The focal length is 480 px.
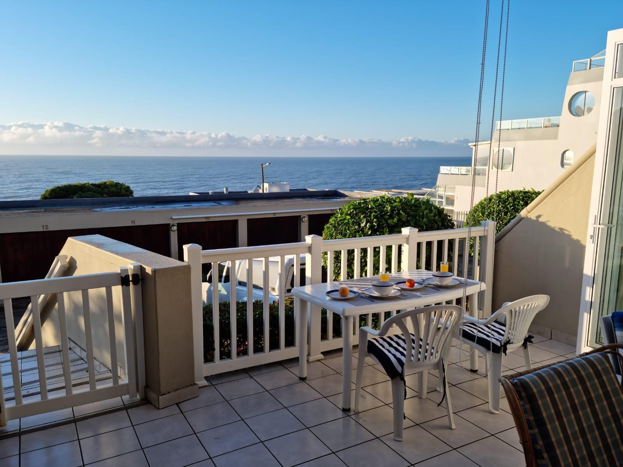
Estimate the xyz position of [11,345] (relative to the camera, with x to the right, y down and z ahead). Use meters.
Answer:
(-1.77, 0.66, 2.84)

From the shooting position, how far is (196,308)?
11.7ft

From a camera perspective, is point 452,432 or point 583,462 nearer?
point 583,462

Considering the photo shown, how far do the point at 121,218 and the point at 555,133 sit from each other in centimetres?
2059

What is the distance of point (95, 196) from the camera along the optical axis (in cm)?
2542

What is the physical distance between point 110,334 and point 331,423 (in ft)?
5.13

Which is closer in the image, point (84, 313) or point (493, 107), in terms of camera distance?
point (84, 313)

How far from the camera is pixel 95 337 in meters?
4.55

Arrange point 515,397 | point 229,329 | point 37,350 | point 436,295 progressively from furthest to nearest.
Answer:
1. point 229,329
2. point 436,295
3. point 37,350
4. point 515,397

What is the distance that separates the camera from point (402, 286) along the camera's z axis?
12.1 ft

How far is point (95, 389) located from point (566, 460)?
278 centimetres

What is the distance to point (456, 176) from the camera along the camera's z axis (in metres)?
28.0

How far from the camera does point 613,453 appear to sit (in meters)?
1.77

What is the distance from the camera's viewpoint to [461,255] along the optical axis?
363 inches

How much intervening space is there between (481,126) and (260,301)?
8.26ft

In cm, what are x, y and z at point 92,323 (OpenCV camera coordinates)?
(-207, 85, 454)

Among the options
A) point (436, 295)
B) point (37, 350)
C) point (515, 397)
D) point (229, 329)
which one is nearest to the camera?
point (515, 397)

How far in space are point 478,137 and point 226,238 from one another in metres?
11.2

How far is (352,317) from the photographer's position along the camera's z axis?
3.32 metres

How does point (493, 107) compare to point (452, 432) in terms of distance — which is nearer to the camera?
point (452, 432)

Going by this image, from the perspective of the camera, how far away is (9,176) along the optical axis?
236 ft

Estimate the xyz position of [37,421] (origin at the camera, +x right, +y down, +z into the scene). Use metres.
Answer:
(-1.73, 1.19, 3.04)

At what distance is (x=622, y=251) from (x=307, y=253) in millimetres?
2558
